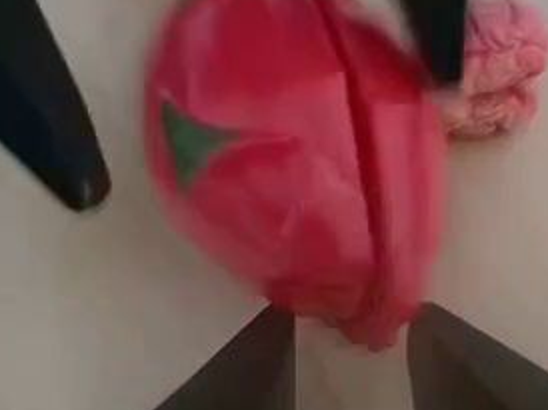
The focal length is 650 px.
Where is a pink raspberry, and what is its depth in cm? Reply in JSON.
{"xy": [505, 57], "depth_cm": 11.7}
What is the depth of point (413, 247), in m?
0.091
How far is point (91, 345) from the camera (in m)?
0.125
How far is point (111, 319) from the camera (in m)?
0.127
